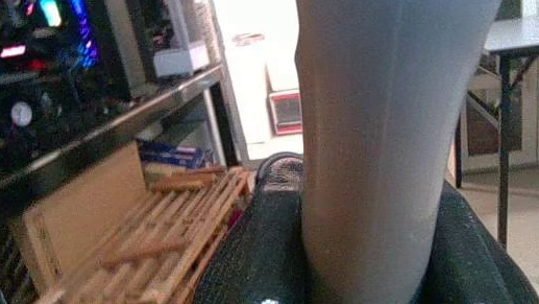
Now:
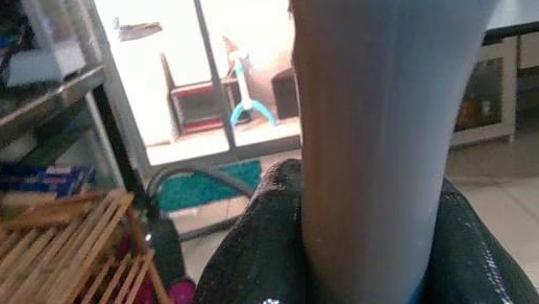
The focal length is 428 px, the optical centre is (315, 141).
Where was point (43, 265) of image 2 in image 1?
[183, 217]
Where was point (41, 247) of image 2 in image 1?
[179, 204]
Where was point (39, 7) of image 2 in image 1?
[181, 12]
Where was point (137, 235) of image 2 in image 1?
hidden
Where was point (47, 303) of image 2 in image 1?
[191, 243]
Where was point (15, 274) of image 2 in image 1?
[162, 222]
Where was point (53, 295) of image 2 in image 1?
[195, 238]
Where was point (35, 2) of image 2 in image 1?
[179, 7]
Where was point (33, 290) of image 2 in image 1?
[178, 234]
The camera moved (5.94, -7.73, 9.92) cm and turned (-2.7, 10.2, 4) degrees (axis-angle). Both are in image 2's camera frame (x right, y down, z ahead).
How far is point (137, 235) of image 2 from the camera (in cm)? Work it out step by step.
In image 1: hidden, so can't triangulate
Depth by eye ≈ 103.1 cm
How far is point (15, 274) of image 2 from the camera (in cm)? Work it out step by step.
In image 1: (162, 222)
Lens distortion: small
Without the rotation = (162, 222) rotated by (2.7, -10.2, -4) degrees = (77, 221)
Parallax in x = 77 − 15 = 62 px
Pixels from centre = 77 − 315 = -238 px
Depth = (focal length × move right − pixels from centre × move ahead) ÷ parallax = (428 × 5.94 − (-238) × 9.92) ÷ 62 = (2542.32 − (-2360.96)) ÷ 62 = 4903.28 ÷ 62 = 79.1 cm
